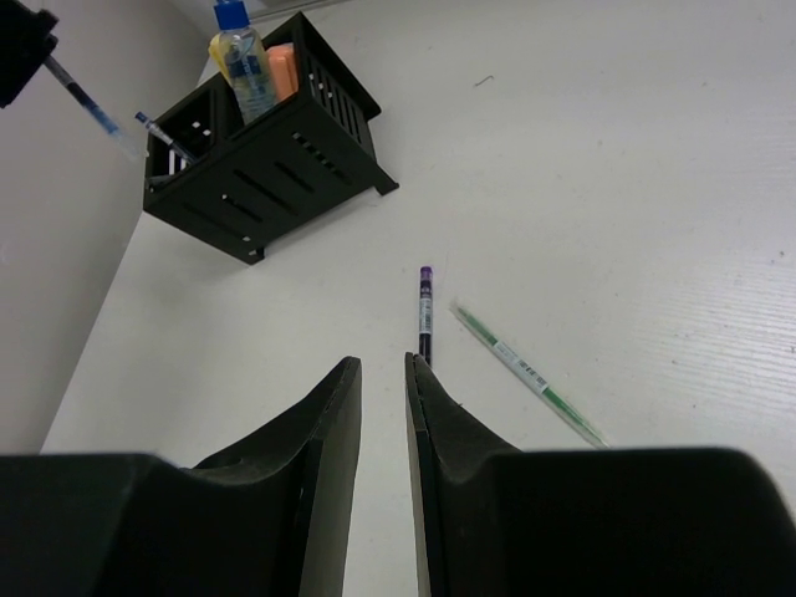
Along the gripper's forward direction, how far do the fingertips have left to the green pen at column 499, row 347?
0.123 metres
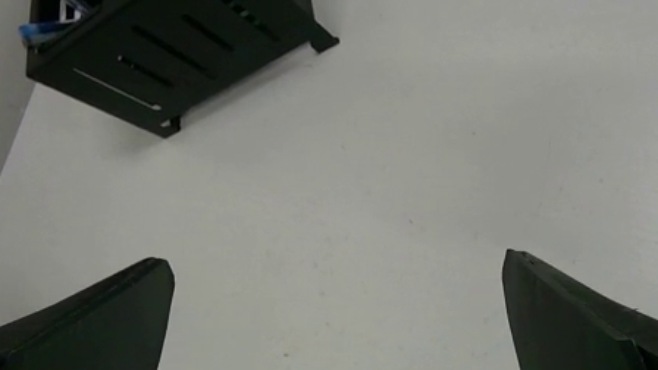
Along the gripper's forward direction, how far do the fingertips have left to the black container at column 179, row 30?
0.258 metres
